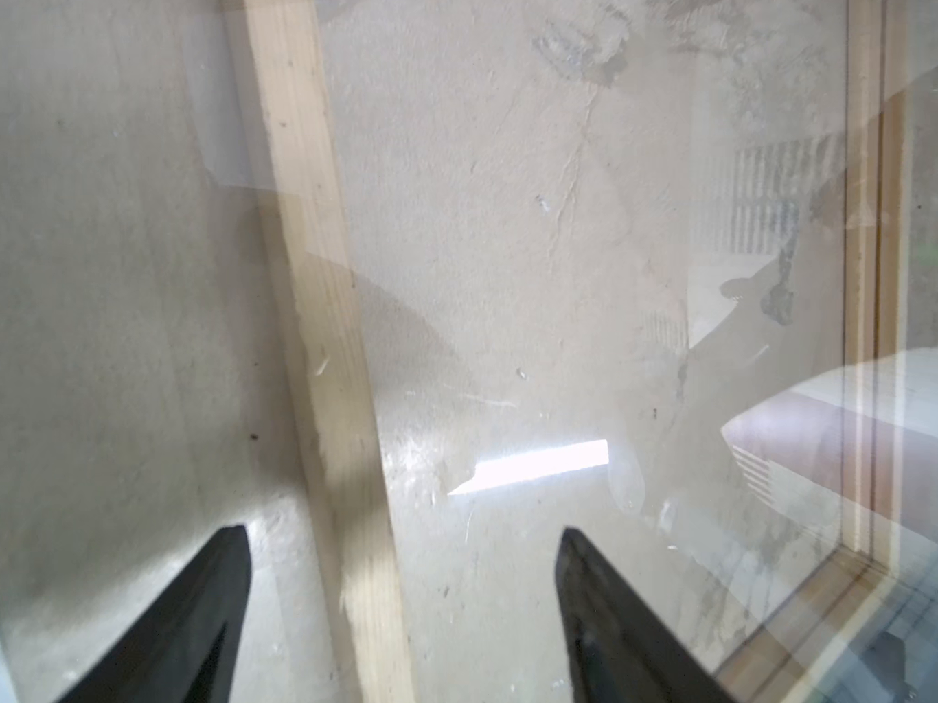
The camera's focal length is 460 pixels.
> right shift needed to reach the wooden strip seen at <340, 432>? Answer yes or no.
no
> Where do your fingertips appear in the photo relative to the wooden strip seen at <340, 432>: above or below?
below
